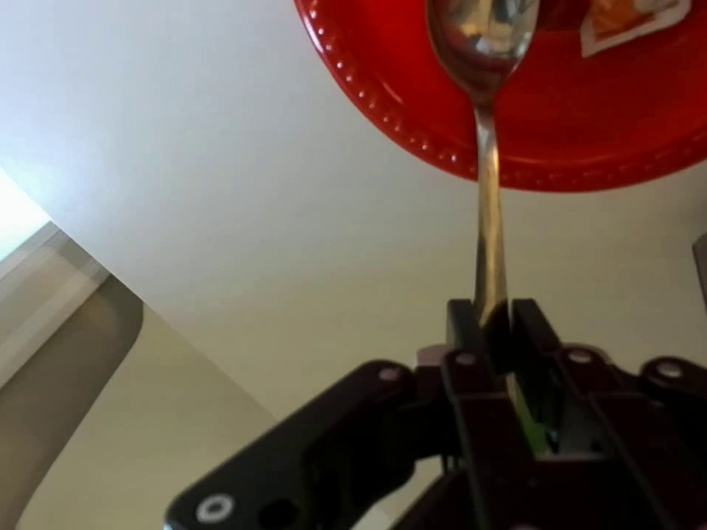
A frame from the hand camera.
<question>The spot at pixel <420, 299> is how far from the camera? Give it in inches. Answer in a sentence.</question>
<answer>The camera is separated from the spot at pixel <420, 299> by 11.3 in.</answer>
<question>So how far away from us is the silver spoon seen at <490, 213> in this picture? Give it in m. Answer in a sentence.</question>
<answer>The camera sees the silver spoon seen at <490, 213> at a depth of 0.158 m.</answer>
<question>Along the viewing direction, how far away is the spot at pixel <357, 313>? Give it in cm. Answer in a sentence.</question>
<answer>Measured from the camera, the spot at pixel <357, 313> is 31.1 cm away.</answer>
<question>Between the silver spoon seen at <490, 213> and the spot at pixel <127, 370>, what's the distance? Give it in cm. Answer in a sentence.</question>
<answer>The direct distance between the silver spoon seen at <490, 213> and the spot at pixel <127, 370> works out to 70.8 cm.</answer>
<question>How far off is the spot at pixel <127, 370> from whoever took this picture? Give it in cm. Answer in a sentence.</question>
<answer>The spot at pixel <127, 370> appears at a camera distance of 75.6 cm.</answer>
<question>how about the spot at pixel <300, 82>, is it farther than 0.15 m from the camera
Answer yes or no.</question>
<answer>Yes.</answer>
